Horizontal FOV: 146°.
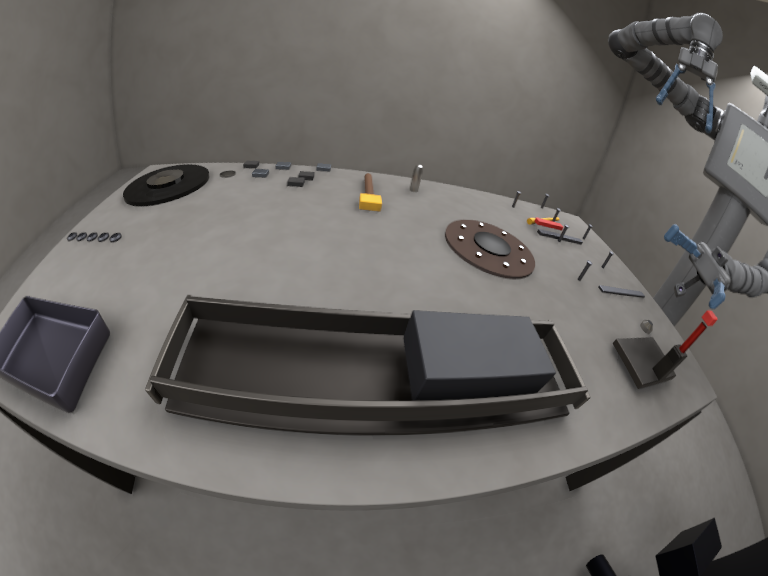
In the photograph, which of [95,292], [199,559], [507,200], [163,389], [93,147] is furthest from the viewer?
[93,147]

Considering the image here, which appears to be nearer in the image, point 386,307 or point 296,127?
point 386,307

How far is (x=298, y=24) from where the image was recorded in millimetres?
1605

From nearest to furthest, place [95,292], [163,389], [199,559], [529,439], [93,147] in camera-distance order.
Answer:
1. [163,389]
2. [529,439]
3. [95,292]
4. [199,559]
5. [93,147]

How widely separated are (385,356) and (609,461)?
865 mm

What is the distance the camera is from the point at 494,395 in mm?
307

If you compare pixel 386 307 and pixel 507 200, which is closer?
pixel 386 307

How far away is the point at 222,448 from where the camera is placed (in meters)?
0.248

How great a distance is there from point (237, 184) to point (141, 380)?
56.7 cm

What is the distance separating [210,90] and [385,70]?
1455mm

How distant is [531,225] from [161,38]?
3036 millimetres

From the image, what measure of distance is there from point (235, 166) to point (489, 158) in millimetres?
2363

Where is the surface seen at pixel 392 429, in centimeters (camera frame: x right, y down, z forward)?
(0.9, 14.8, 29.3)

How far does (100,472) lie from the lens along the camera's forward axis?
411mm

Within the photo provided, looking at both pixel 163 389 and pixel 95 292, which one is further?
pixel 95 292

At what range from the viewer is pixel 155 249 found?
0.449m

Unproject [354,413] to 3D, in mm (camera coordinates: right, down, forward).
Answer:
(-28, 118, 267)

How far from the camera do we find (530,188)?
2.699 meters

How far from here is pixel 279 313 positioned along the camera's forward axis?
0.335 metres

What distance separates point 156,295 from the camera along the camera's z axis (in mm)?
373

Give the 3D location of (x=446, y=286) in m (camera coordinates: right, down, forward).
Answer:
(0.107, -0.003, 0.511)

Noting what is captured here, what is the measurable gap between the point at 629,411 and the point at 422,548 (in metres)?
0.648

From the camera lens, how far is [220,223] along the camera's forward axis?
0.542m
